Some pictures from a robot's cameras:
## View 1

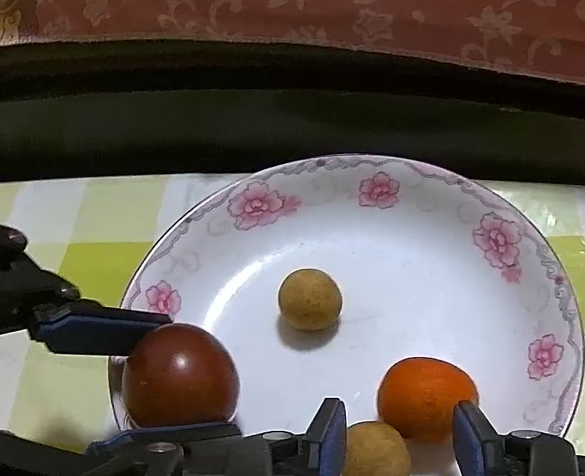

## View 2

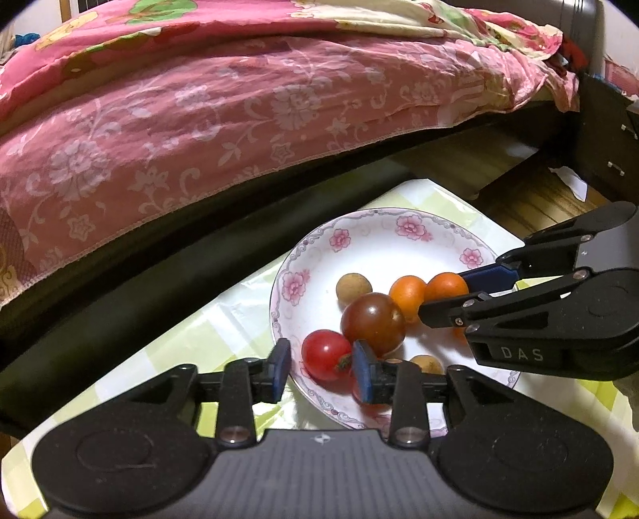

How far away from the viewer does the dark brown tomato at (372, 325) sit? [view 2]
174 millimeters.
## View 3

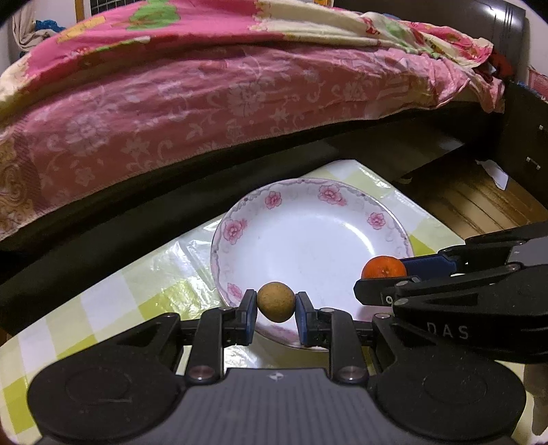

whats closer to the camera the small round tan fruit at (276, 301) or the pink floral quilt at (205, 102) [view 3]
The small round tan fruit is closer.
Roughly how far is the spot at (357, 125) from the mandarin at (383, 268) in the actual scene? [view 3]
Looks like 263 millimeters.
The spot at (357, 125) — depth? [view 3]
Roughly 344 millimeters.
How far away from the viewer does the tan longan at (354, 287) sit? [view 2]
I'd say 210 millimeters.
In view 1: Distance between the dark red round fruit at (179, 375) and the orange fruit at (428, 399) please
About 83 millimeters.
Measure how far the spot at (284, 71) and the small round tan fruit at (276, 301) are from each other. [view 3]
approx 249 millimeters
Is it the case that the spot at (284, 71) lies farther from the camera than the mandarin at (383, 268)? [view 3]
Yes.
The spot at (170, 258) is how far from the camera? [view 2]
Approximately 200 millimeters.
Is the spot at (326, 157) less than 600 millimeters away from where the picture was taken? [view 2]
Yes.
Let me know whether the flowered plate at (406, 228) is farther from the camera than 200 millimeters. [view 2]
Yes.
